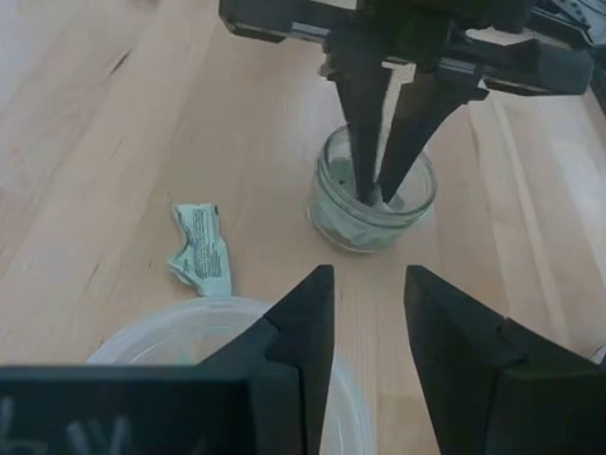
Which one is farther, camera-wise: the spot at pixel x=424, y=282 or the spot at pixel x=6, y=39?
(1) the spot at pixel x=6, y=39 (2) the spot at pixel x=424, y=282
1

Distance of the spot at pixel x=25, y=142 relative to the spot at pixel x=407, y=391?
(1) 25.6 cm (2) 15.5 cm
1

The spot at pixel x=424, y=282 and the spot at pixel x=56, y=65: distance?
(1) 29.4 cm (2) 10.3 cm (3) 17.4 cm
1

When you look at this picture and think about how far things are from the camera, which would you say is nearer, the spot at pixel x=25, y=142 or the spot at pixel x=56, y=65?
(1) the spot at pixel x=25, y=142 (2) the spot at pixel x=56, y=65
1

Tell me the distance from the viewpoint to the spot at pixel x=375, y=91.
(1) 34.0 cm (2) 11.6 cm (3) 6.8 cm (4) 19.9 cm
4

